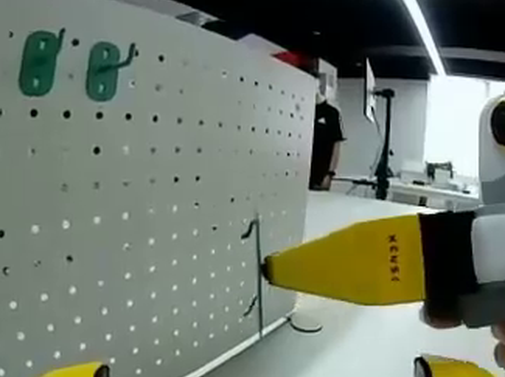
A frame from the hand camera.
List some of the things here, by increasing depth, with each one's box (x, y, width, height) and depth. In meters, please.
1. green hook: [19, 28, 46, 68]; 0.161 m
2. green hook: [85, 42, 52, 60]; 0.202 m
3. black tripod stand: [374, 88, 21, 112]; 2.189 m

